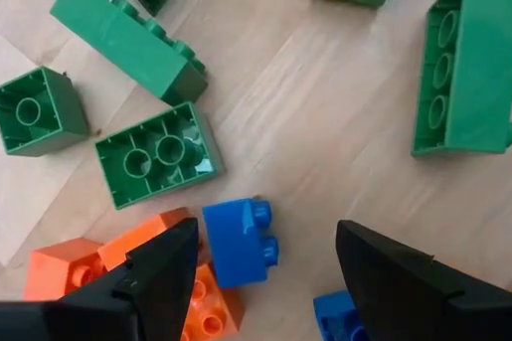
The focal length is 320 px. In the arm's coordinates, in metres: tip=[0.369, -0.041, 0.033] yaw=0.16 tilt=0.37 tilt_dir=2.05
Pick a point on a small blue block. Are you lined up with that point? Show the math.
Small blue block: pixel (239, 243)
Where the gripper would land: (268, 228)
Gap right in the picture ≈ -0.012 m
Gap up in the picture ≈ -0.004 m
Picture right, in the arm's axes = (cos(yaw), sin(yaw)) = (cos(0.16), sin(0.16)) = (0.987, 0.159)
Picture up, in the arm's axes = (-sin(yaw), cos(yaw)) = (-0.159, 0.987)
Move = gap right × picture right + gap up × picture up = -0.012 × (0.987, 0.159) + (-0.004) × (-0.159, 0.987) = (-0.011, -0.006) m
New position = tip + move = (0.369, -0.041) + (-0.011, -0.006) = (0.358, -0.047) m
Length of the move = √((-0.011)² + (-0.006)²) = 0.013 m
Lined up (within 0.02 m)? 0.013 < 0.02, so yes
